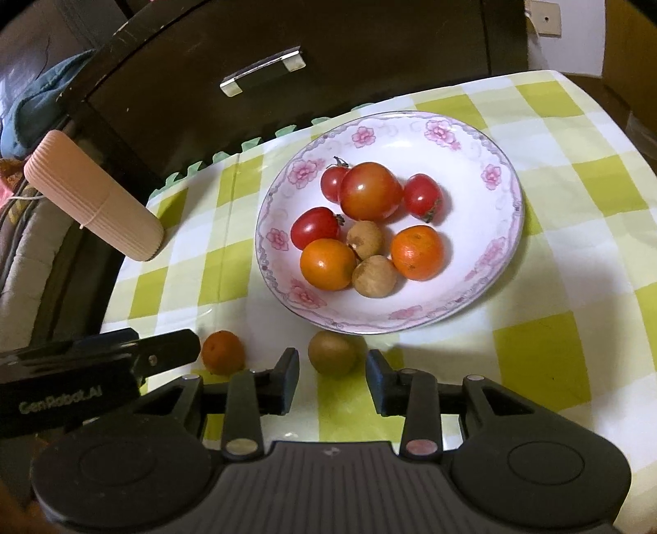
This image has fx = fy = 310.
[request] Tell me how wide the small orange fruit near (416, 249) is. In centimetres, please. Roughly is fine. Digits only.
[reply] 3
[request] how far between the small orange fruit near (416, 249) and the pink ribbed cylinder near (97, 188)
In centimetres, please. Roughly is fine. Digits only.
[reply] 29
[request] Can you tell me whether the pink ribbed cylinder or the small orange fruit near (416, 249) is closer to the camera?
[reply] small orange fruit
